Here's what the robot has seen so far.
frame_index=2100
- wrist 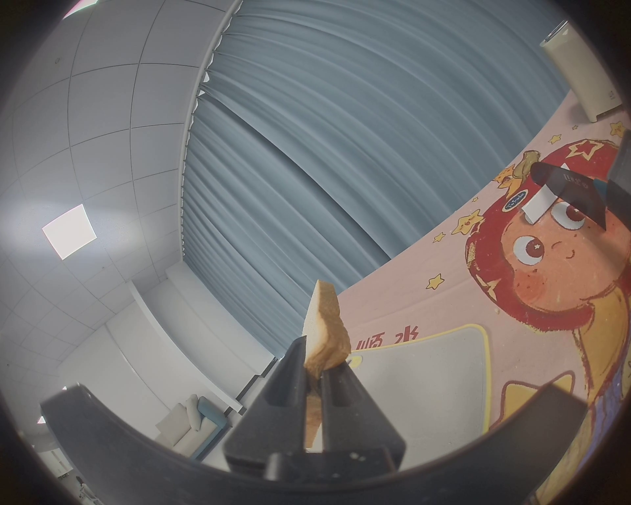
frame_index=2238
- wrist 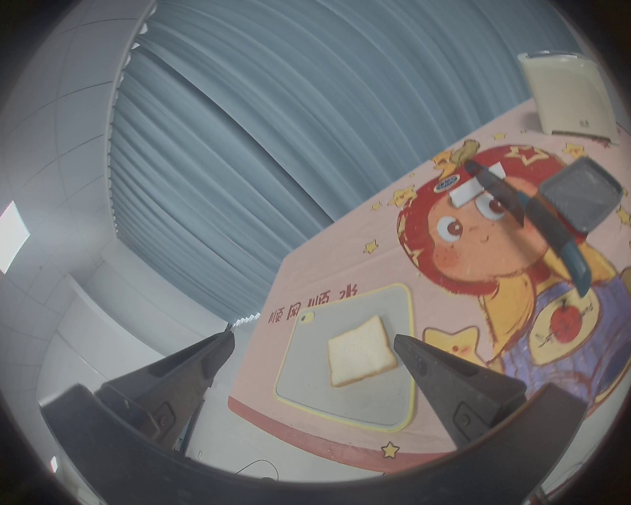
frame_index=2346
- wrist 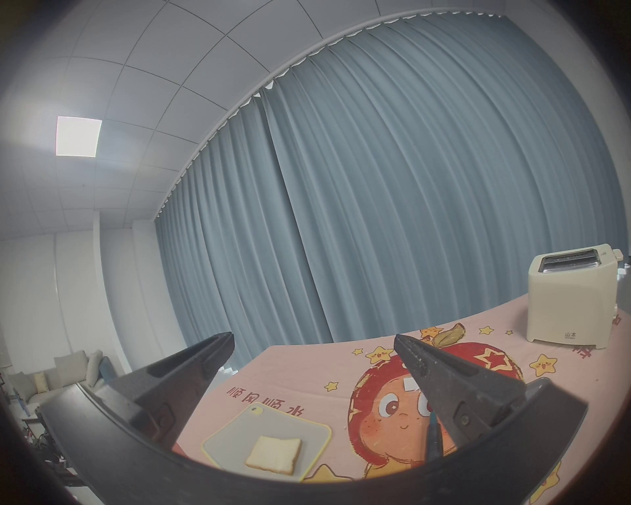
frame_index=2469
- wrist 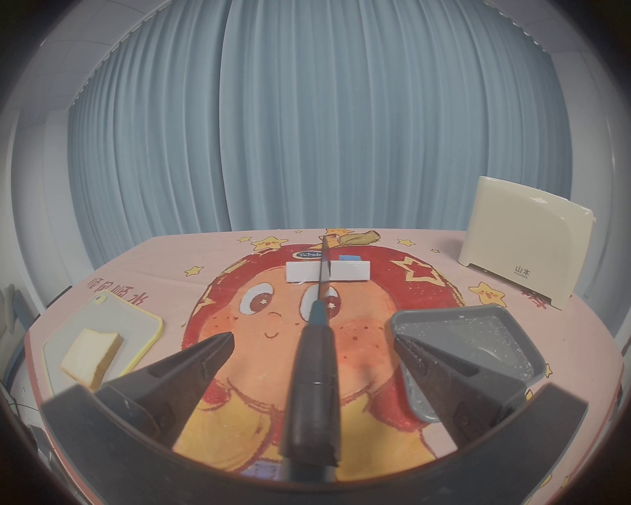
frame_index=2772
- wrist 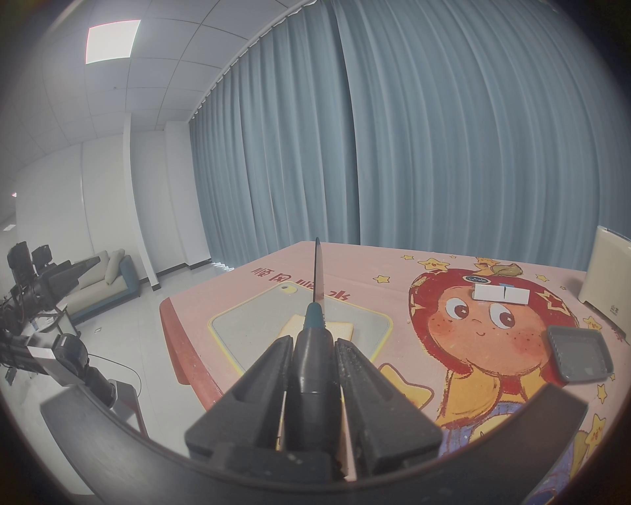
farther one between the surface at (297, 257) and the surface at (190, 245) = the surface at (190, 245)
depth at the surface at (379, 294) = 1 foot
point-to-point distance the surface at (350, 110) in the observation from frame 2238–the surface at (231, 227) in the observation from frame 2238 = 4 feet
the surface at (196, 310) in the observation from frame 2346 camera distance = 7 feet
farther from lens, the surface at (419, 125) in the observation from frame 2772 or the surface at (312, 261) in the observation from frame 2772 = the surface at (419, 125) in the observation from frame 2772
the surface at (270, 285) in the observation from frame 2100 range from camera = 6 feet
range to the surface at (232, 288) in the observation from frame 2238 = 7 feet
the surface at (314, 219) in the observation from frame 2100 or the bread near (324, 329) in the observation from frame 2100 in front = the bread near (324, 329) in the observation from frame 2100
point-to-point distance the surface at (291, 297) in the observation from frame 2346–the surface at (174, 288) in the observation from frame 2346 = 8 feet
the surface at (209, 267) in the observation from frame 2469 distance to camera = 1 foot
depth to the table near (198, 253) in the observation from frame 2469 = 1 foot
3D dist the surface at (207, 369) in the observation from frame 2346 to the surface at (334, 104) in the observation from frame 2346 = 5 feet
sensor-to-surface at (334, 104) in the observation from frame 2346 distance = 3 feet
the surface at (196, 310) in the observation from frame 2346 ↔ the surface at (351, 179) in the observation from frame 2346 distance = 8 feet
